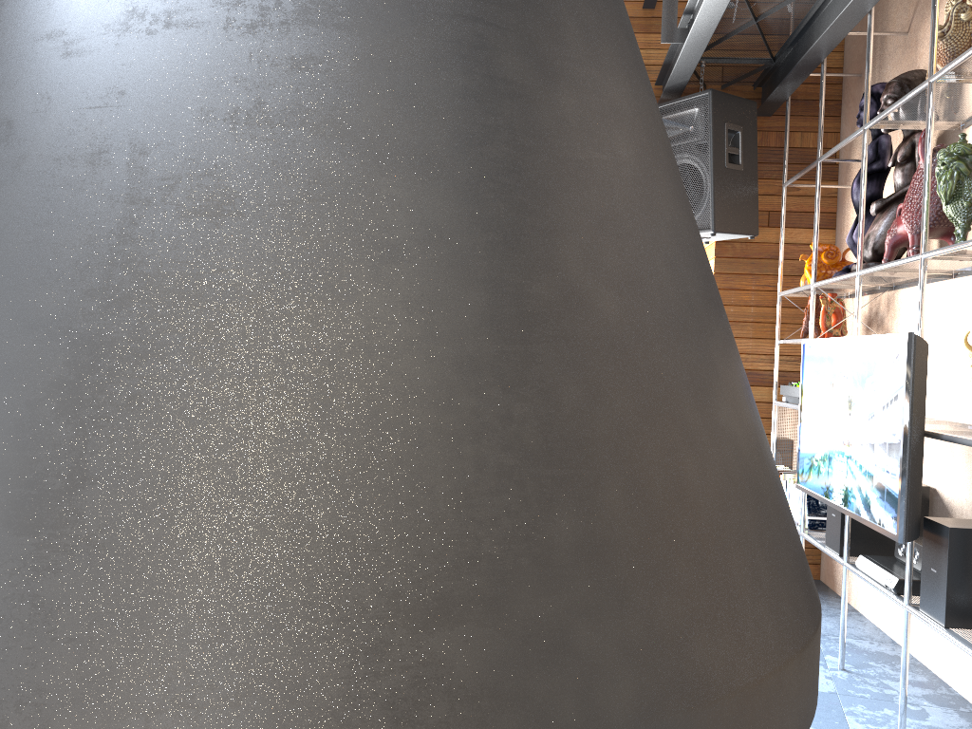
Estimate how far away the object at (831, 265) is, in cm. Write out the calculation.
Opposite edges: (800, 283), (852, 253)
True size ≈ 28.8 cm
Size in the image = sqrt((852 - 800)^2 + (283 - 253)^2) = 60 px
Focal length ≈ 840 px
Depth = focal length * true size / size in the image = 840 * 28.8 / 60 = 403.2 cm
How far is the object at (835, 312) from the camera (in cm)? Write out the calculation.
Opposite edges: (833, 293), (833, 336)
True size ≈ 20.8 cm
Size in the image = 336 - 293 = 43 px
Depth = focal length * true size / size in the image = 840 * 20.8 / 43 = 406.3 cm
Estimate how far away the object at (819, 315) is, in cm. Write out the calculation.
Opposite edges: (821, 292), (821, 337)
True size ≈ 22.8 cm
Size in the image = 337 - 292 = 45 px
Depth = focal length * true size / size in the image = 840 * 22.8 / 45 = 425.6 cm
